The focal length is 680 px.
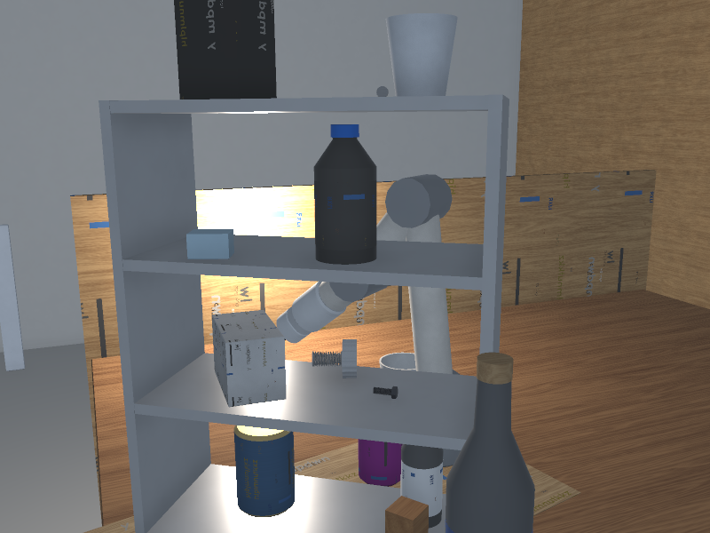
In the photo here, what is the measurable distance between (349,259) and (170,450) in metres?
0.367

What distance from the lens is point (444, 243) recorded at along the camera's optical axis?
0.819 metres

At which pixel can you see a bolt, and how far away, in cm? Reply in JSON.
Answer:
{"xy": [387, 392], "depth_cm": 78.5}

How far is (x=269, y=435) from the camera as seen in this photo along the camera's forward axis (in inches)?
32.43

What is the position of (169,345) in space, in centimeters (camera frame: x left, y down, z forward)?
(23.2, 9.8, 84.7)

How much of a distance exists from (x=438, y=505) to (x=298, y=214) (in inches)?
34.29

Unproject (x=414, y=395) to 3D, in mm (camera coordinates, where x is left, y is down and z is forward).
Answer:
(-69, 151, 793)

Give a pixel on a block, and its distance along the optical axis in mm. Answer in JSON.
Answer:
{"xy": [210, 244], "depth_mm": 735}

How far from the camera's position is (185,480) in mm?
907

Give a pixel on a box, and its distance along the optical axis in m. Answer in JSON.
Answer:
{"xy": [248, 357], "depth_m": 0.760}

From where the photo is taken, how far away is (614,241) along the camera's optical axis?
75.75 inches

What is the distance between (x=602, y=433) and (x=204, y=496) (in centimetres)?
63.0

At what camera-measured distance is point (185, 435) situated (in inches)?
35.37

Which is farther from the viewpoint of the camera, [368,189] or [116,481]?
[116,481]

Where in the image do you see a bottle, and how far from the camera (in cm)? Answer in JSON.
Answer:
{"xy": [345, 200], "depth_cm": 69.3}

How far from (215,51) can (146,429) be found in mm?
442

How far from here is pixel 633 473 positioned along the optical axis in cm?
97.2

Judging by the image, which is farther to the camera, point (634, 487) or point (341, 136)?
point (634, 487)

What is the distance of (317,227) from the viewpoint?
0.718m

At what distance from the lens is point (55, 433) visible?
2.675m

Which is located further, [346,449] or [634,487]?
[346,449]
